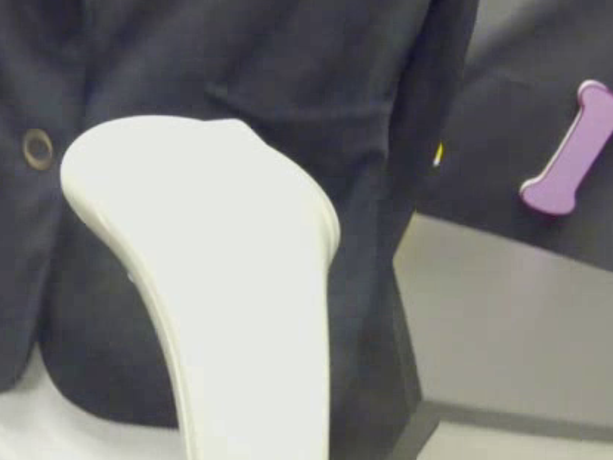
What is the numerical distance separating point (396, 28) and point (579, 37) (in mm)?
634

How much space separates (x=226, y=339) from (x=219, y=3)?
20.9 centimetres

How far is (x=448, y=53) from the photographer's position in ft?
0.92

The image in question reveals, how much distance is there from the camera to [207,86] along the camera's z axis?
0.786 feet

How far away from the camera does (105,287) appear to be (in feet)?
0.88

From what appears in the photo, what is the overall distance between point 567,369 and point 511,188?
22.25 inches

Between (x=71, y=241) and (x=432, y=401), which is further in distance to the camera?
(x=71, y=241)

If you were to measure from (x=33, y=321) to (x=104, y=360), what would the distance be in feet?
0.18

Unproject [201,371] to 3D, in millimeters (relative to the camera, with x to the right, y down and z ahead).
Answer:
(-25, 39, 111)

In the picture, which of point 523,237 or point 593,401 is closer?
point 593,401

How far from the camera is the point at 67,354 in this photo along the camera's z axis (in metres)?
0.27

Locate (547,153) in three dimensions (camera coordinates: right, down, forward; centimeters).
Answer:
(40.8, -16.8, 75.0)

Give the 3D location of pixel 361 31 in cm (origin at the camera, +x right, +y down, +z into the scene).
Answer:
(3.1, -12.5, 24.2)

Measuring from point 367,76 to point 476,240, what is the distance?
298mm

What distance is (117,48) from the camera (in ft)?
0.76

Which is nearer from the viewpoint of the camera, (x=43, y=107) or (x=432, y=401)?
(x=432, y=401)

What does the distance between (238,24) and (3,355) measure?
0.893 ft

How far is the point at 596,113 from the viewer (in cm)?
71.7

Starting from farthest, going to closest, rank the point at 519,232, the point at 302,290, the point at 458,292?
the point at 519,232, the point at 458,292, the point at 302,290

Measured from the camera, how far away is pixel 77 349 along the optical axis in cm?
27.4

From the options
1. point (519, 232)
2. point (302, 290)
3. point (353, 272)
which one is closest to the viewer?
point (302, 290)

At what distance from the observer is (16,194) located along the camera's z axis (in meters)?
0.25

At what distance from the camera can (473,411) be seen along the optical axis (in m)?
0.21
